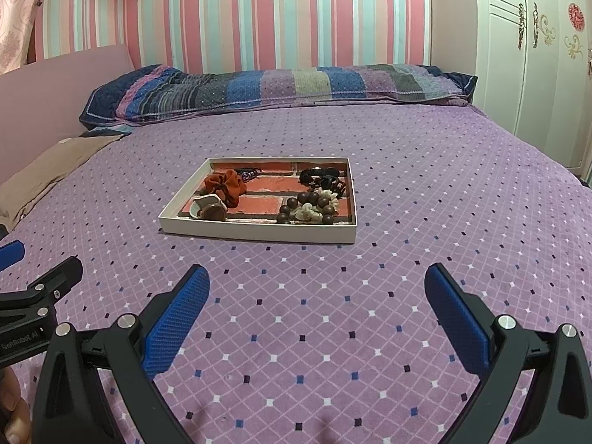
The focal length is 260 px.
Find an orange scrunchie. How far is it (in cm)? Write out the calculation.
Pixel: (228, 184)
Edge pixels: (218, 196), (236, 172)
Apparent size = sqrt((236 - 218)^2 + (196 - 172)^2) = 30 px
Actual size ≈ 5.5 cm
Distance from the camera = focal length * actual size / apparent size = 260 * 5.5 / 30 = 47.7 cm
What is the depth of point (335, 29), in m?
1.545
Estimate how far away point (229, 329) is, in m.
0.260
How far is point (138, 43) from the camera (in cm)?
145.1
